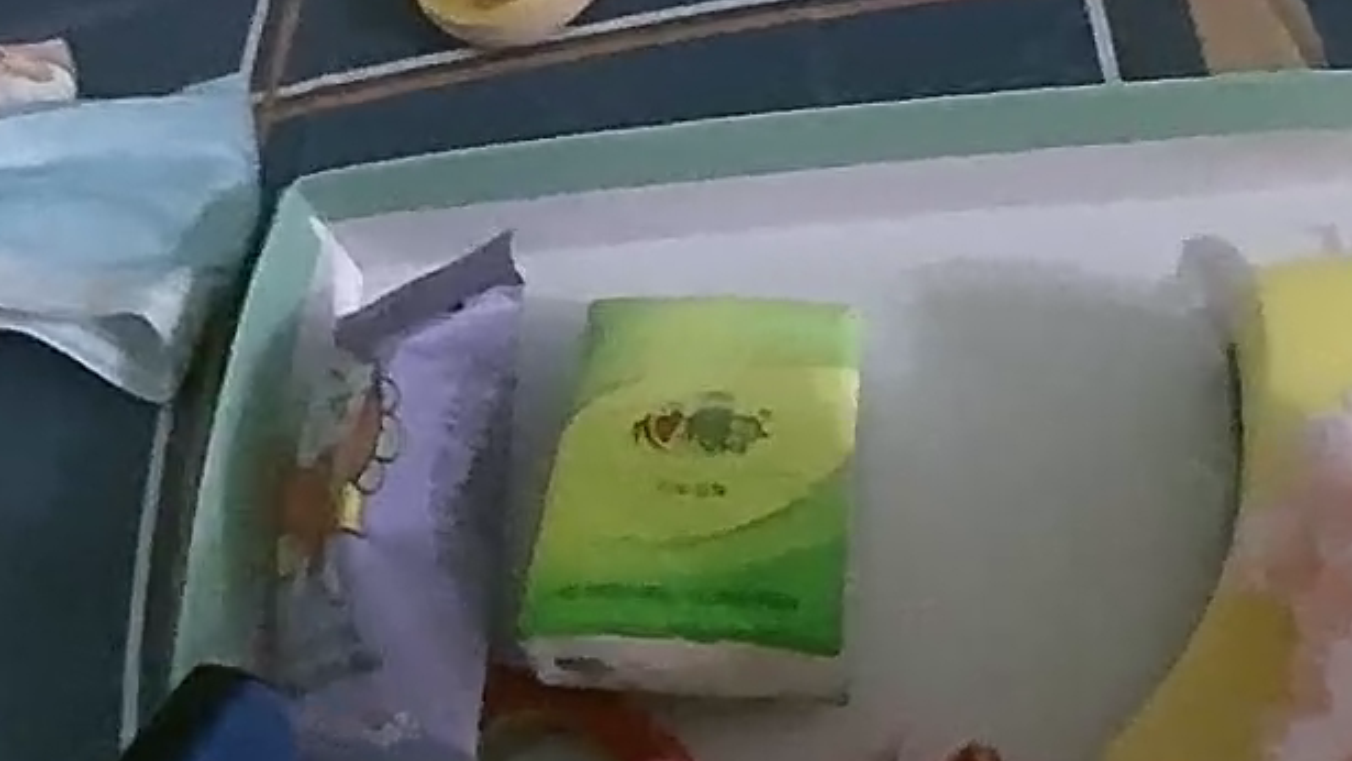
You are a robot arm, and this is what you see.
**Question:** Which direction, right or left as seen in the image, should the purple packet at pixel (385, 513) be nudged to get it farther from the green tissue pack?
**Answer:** left

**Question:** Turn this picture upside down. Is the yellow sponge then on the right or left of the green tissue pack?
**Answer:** left

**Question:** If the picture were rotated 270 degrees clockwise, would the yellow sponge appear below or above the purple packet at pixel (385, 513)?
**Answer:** above

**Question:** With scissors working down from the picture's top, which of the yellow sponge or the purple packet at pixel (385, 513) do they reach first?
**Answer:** the yellow sponge

